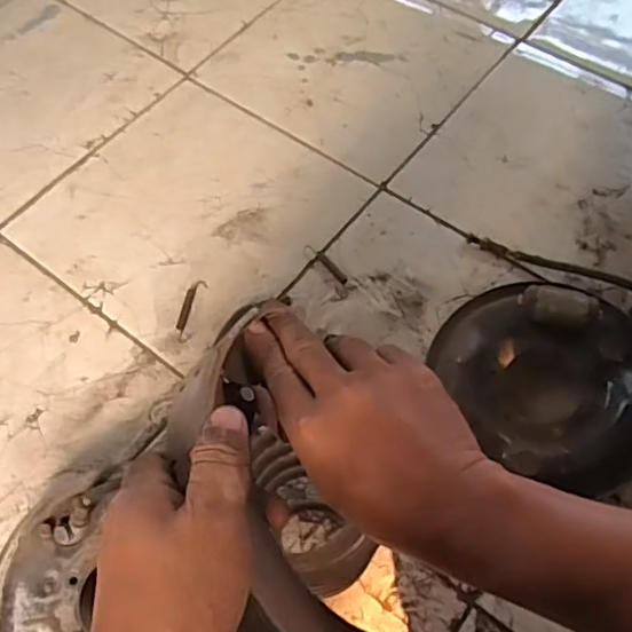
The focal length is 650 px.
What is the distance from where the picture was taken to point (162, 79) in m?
1.07

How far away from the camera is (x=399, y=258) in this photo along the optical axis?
91.2 centimetres

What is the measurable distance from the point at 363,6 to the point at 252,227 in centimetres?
49.2

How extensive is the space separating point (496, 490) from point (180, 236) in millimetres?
719

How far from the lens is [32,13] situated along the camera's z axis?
114.4cm

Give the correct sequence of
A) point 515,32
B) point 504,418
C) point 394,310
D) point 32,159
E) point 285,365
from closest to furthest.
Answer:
point 285,365 < point 504,418 < point 394,310 < point 32,159 < point 515,32

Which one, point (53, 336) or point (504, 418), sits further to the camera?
point (53, 336)

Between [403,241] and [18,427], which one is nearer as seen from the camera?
[18,427]

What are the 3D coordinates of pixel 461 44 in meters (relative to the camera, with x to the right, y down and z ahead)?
(0.245, -0.456, 1.097)

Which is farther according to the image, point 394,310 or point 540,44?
point 540,44

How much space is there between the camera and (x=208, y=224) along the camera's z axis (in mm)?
942

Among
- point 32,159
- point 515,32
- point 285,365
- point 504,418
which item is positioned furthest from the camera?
point 515,32

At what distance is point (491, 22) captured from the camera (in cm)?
112.5

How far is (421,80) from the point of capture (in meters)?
1.06

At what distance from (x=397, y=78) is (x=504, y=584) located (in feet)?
3.04

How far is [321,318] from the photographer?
86.0 centimetres

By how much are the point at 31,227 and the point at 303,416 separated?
2.540 ft

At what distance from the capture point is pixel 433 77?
106.2 centimetres

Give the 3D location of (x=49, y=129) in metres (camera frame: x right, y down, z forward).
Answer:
(-0.418, -0.292, 1.028)

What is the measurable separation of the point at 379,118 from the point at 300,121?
0.409 ft

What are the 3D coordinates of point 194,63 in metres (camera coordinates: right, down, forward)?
(-0.203, -0.420, 1.090)

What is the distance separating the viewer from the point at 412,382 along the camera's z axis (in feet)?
1.06

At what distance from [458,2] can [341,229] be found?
0.52 meters
